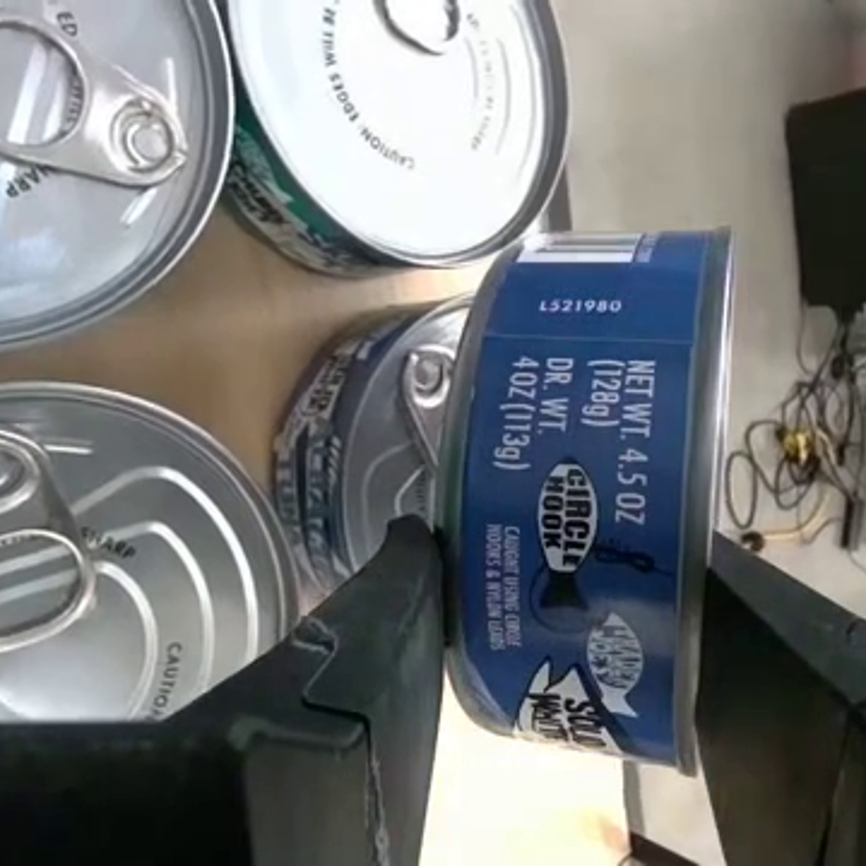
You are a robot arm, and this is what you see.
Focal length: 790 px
The breadth of the blue can is about 34 mm.
In the real world, the longest dimension of the blue can is about 68 mm.
